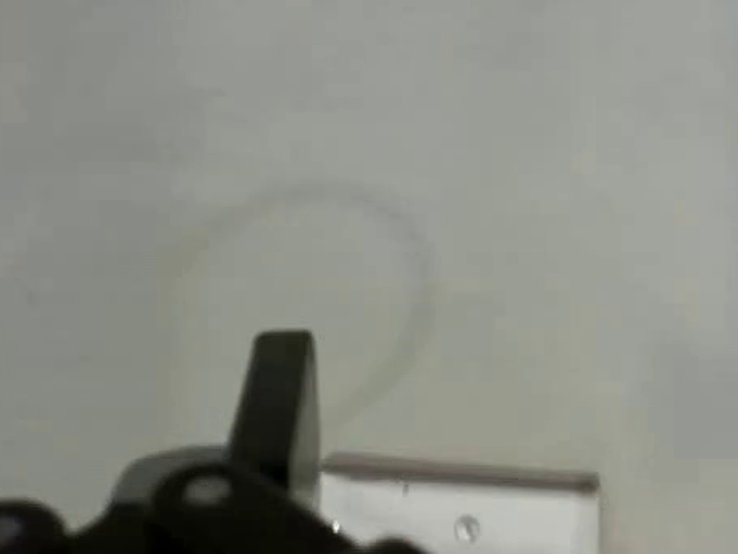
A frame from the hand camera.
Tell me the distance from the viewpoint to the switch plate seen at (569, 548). About 0.323 metres
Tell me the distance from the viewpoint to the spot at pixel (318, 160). About 0.337 metres
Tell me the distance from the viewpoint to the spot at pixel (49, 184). About 0.318 metres
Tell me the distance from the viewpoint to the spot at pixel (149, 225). About 0.322 metres
